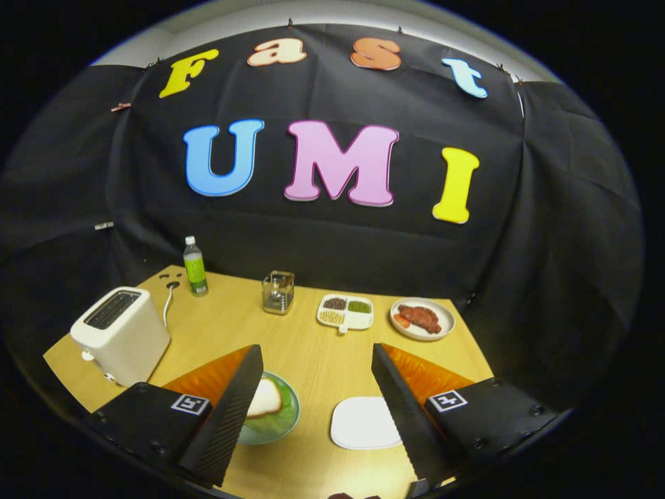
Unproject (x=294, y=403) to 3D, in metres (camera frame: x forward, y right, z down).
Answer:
(0.311, -0.064, 0.314)

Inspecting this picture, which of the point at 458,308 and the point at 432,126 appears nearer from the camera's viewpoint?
the point at 432,126

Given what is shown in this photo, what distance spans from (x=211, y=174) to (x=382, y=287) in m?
0.82

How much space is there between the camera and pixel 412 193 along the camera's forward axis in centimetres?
73.2

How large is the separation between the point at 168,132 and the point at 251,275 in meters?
0.84

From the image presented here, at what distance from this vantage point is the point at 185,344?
1.430 feet

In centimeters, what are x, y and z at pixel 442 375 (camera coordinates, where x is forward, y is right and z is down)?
(9.1, 5.9, 7.4)

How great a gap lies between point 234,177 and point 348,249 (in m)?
0.51

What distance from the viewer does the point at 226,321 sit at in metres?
0.56

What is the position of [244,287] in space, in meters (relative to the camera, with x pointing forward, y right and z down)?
(0.754, -0.310, 0.155)

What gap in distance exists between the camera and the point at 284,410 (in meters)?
0.29

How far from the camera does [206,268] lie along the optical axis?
874 millimetres

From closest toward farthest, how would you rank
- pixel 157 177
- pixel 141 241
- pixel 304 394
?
pixel 304 394, pixel 157 177, pixel 141 241

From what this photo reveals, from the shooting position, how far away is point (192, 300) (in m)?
0.63

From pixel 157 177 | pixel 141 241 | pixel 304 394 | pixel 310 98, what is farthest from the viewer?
pixel 141 241

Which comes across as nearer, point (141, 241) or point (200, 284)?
point (200, 284)

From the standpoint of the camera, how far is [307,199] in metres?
0.75

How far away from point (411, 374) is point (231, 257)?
2.853ft

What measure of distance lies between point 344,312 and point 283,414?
382 mm

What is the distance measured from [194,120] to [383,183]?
2.618 feet

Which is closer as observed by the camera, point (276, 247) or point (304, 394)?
point (304, 394)

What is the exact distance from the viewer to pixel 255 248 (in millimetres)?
820

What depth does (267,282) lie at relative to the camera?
63.9cm
